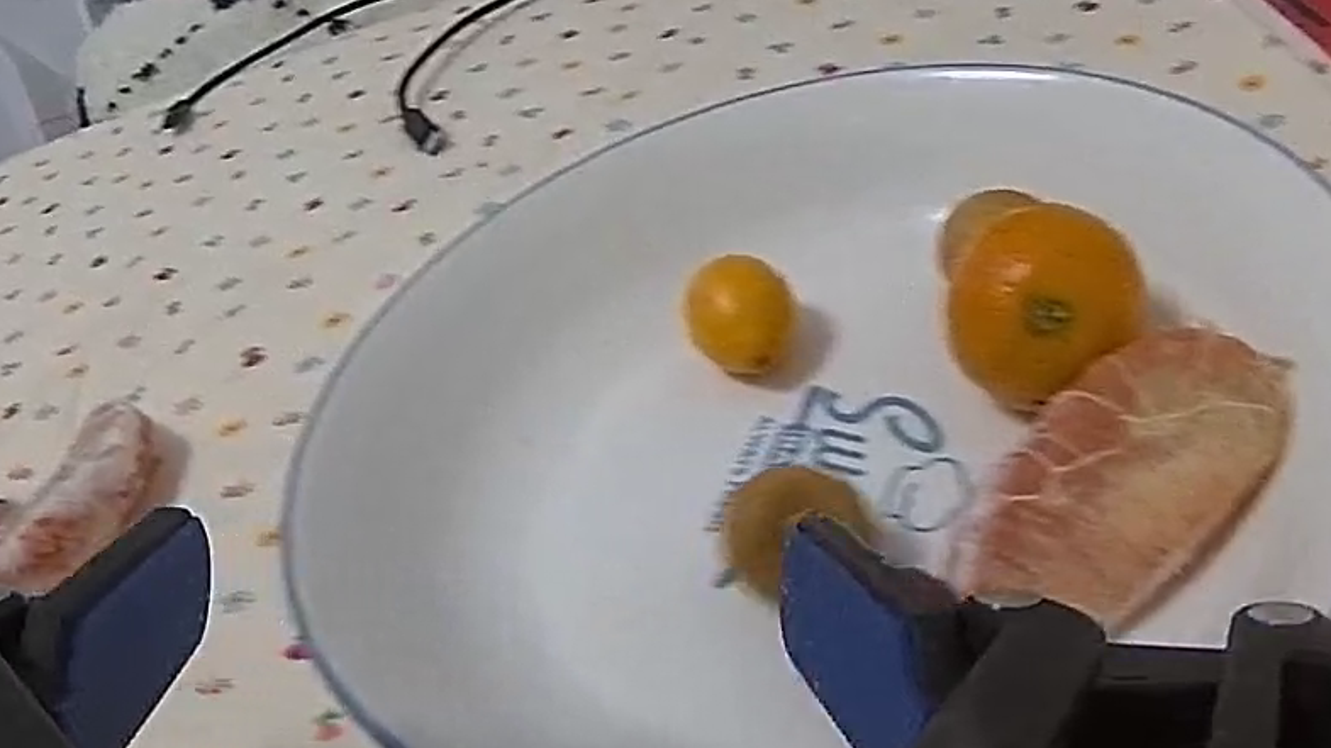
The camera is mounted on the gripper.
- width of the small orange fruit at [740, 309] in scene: 26 mm
